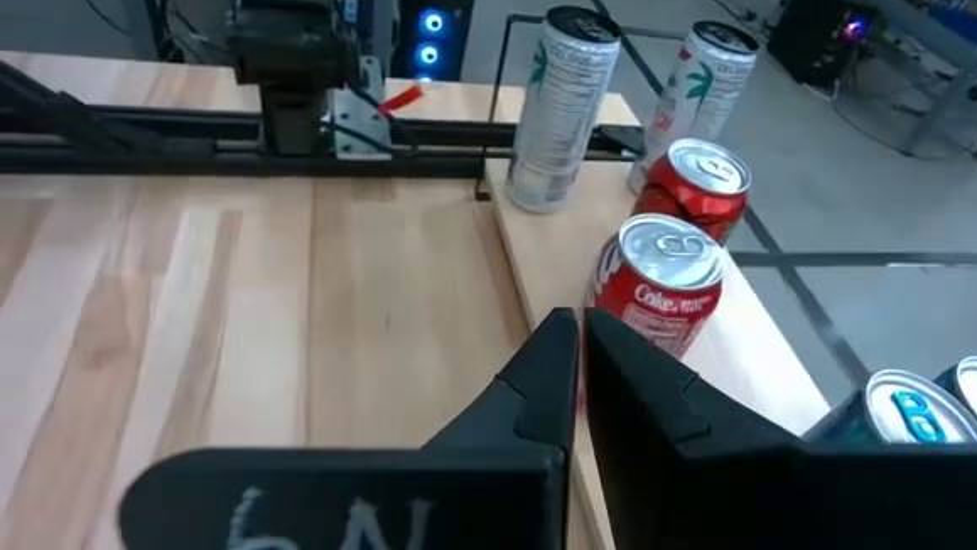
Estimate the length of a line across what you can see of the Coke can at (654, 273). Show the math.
Actual span ≈ 6.3 cm
Endpoints: (604, 245), (716, 308)
Apparent span = √((716 − 604)² + (308 − 245)²) = 129 px
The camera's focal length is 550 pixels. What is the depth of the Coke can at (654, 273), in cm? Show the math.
Depth = focal length × actual span ÷ apparent span = 550 × 6.3 ÷ 129 = 26.9 cm
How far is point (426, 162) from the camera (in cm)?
52.8
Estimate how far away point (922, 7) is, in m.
3.05
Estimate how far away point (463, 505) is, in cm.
3.4
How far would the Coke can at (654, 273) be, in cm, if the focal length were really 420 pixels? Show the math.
Depth = focal length × actual span ÷ apparent span = 420 × 6.3 ÷ 129 = 20.5 cm
